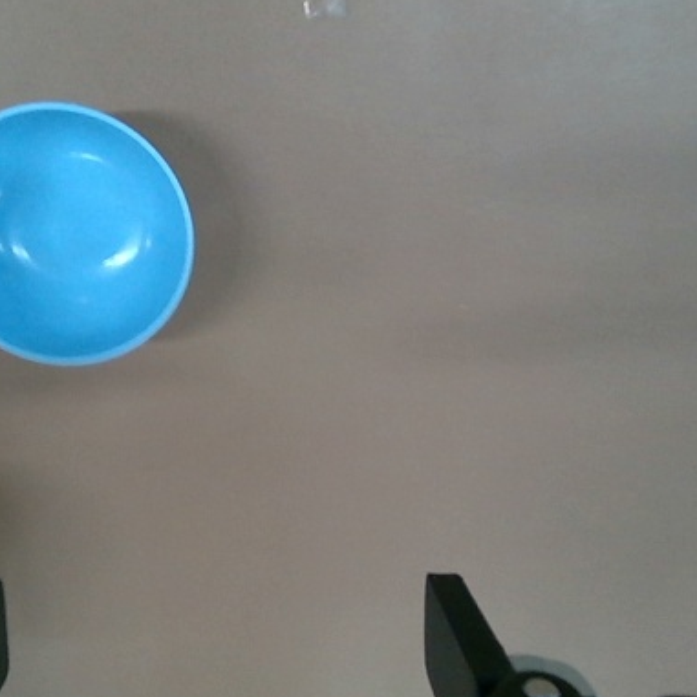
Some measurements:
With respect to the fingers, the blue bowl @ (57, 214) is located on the left.
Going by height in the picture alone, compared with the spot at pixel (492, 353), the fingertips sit lower.
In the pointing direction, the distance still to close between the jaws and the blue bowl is 246 millimetres.
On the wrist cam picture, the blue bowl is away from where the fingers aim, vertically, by 102 millimetres up.
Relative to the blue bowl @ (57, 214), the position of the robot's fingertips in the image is lower.
